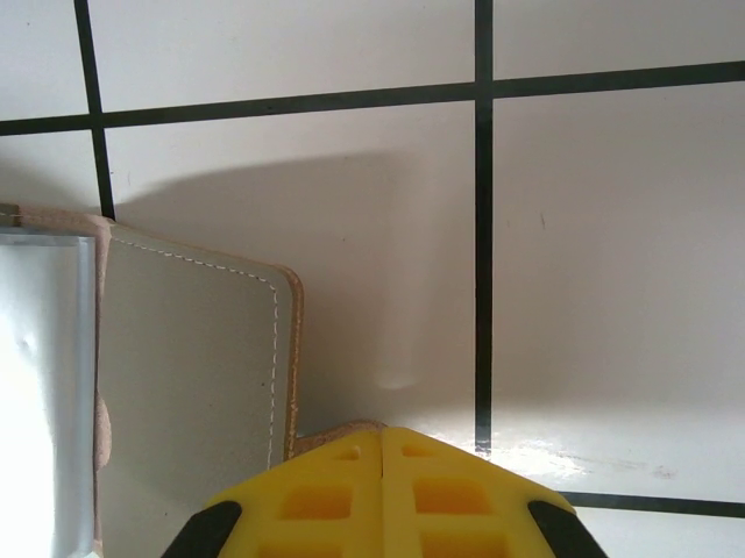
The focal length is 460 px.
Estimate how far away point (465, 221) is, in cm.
10.9
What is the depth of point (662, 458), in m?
0.110
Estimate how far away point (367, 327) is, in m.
0.117
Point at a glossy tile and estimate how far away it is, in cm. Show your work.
Pixel: (619, 192)
Opposite edges: (618, 92), (618, 492)
Span in the image = 492 - 92 = 400 px
Physical span ≈ 9.5 cm
Depth = focal length × physical span / span in the image = 460 × 9.5 / 400 = 10.9 cm
